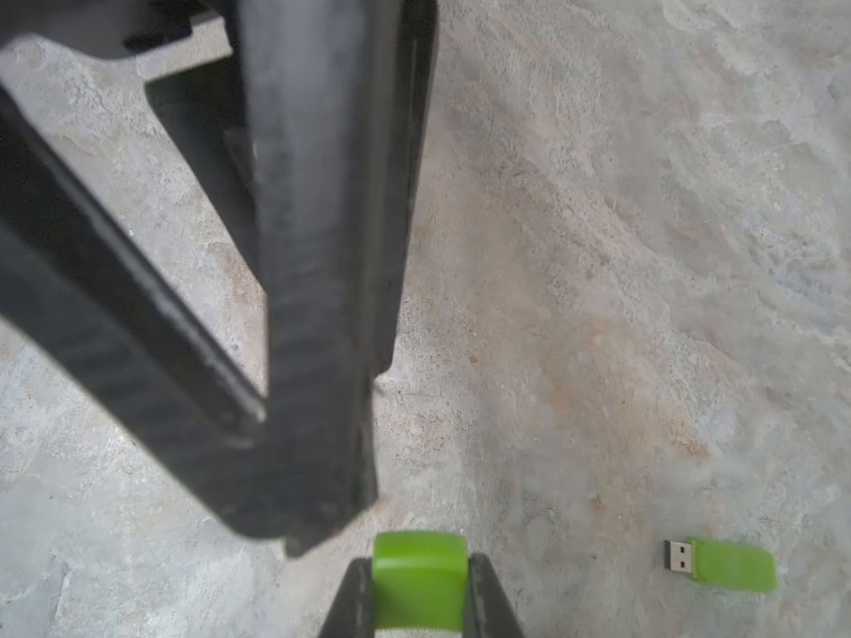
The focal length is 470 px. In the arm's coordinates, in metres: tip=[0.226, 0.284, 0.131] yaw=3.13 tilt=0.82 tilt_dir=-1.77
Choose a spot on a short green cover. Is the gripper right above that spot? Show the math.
Short green cover: at (419, 576)
Where the gripper would land: (419, 577)
Offset right in the picture: about -0.003 m
Offset up in the picture: about 0.002 m
Picture right, in the arm's axes = (cos(yaw), sin(yaw)) = (cos(3.13), sin(3.13)) = (-1.000, 0.012)
Picture up, in the arm's axes = (-sin(yaw), cos(yaw)) = (-0.012, -1.000)
Move = offset right * picture right + offset up * picture up = -0.003 * (-1.000, 0.012) + 0.002 * (-0.012, -1.000) = (0.003, -0.002) m
Target = tip + move = (0.226, 0.284) + (0.003, -0.002) = (0.229, 0.282) m
Length of the move = sqrt(0.003^2 + (-0.002)^2) = 0.004 m
Lined up (within 0.02 m)? 0.004 < 0.02, so yes
